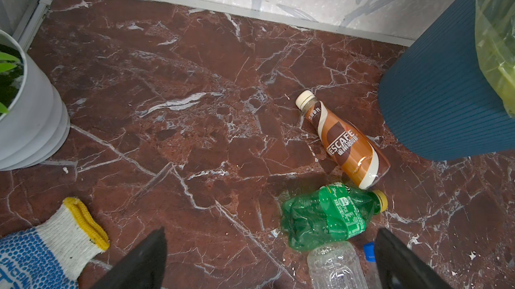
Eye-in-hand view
gripper has to go right for the crushed green bottle @ column 326, row 216?
=> yes
Distance between end-effector fingertips and the labelled bottle @ column 362, row 161?
=> The Euclidean distance from the gripper fingertips to the labelled bottle @ column 362, row 161 is 263 millimetres.
Which side of the fingers is the white flower pot @ column 27, row 134 on, and how far over?
=> The left/right gap between the gripper fingers and the white flower pot @ column 27, row 134 measures 238 millimetres to the left.
What's the approach-axis offset to the crushed green bottle @ column 326, row 216 from the fingertips?
=> The crushed green bottle @ column 326, row 216 lies ahead of the gripper tips, along the gripper axis, by 151 millimetres.
How far does the arm still need to advance before the fingertips are even with the white flower pot @ column 27, row 134?
=> The approach depth from the fingertips to the white flower pot @ column 27, row 134 is about 133 millimetres.
